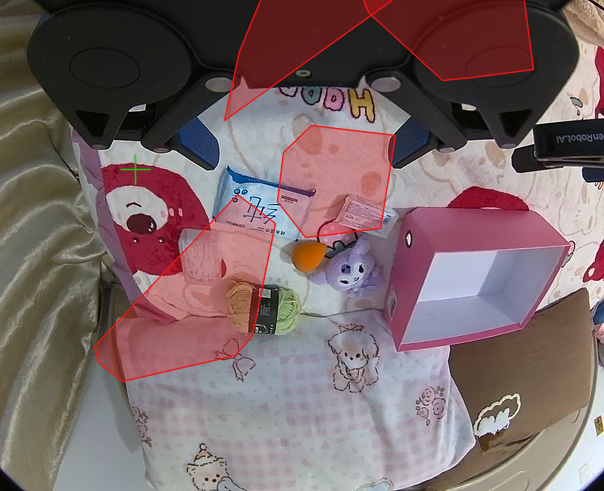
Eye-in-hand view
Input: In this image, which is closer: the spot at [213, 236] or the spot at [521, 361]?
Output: The spot at [213, 236].
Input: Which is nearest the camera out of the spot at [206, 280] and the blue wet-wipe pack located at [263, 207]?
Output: The blue wet-wipe pack located at [263, 207].
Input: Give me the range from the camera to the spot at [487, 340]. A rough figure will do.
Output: 21 in.
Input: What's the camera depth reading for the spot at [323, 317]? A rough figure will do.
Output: 19 in.
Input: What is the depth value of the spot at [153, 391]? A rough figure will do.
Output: 16 in.
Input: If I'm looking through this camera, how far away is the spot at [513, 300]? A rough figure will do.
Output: 17 in.
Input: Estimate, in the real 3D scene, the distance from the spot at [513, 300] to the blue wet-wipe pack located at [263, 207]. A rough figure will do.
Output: 20 in.
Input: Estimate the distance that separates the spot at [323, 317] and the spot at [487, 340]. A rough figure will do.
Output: 16 in.
